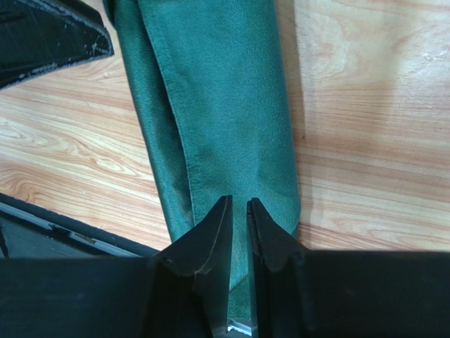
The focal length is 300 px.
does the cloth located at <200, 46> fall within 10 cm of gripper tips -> Yes
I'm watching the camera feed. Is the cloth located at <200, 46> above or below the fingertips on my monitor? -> Above
